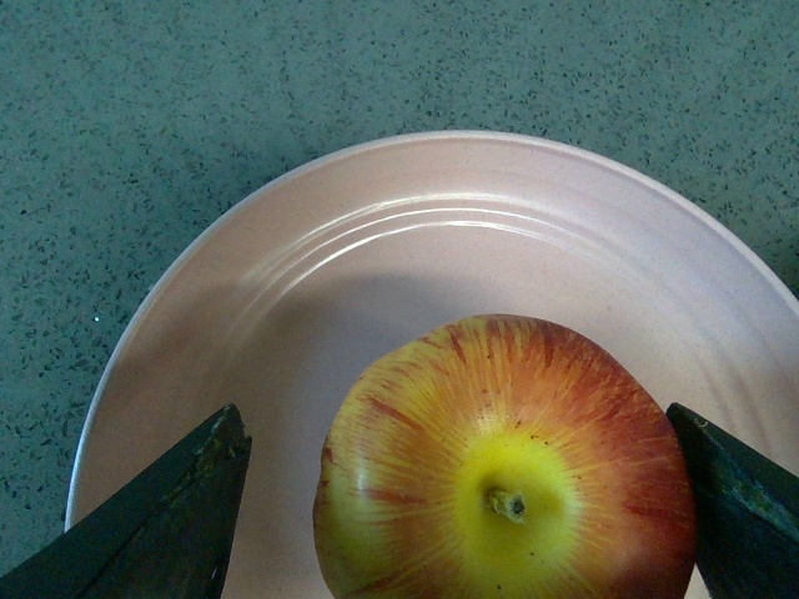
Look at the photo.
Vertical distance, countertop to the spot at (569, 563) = 7.0 centimetres
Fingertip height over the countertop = 5.3 centimetres
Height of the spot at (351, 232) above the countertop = 1.6 centimetres
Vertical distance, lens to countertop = 15.5 centimetres
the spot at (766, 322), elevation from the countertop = 2.5 centimetres
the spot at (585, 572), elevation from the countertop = 7.0 centimetres
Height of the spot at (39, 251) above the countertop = 0.0 centimetres
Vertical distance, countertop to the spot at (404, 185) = 2.2 centimetres
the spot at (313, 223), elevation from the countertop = 2.1 centimetres
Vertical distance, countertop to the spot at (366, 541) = 6.9 centimetres
